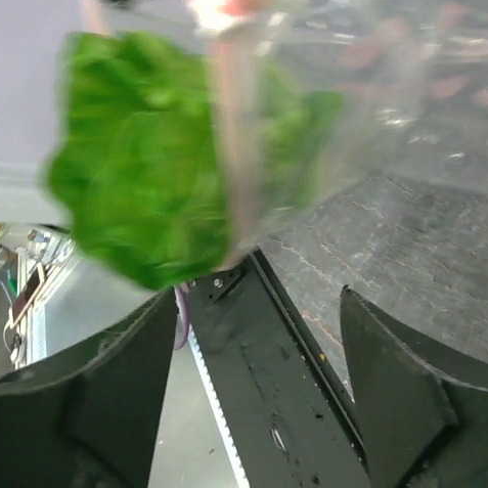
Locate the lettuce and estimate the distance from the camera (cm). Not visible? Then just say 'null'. column 137, row 161, 14.9 cm
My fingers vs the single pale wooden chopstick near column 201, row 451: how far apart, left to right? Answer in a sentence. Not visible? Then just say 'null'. null
